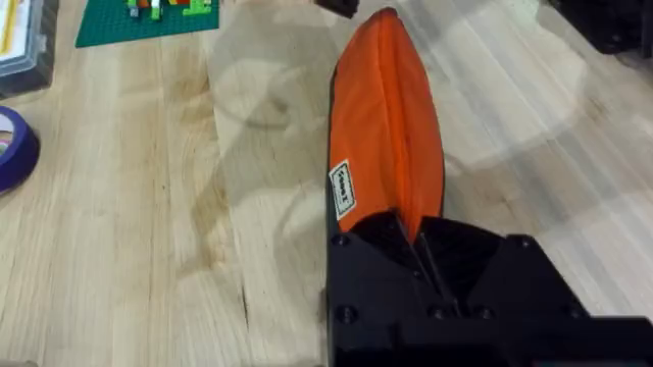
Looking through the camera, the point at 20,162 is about thirty-two centimetres away.
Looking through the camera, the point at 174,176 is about thirty-two centimetres away.
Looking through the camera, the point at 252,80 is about thirty-eight centimetres away.
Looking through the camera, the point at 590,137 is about thirty-two centimetres away.
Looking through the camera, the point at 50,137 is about thirty-five centimetres away.
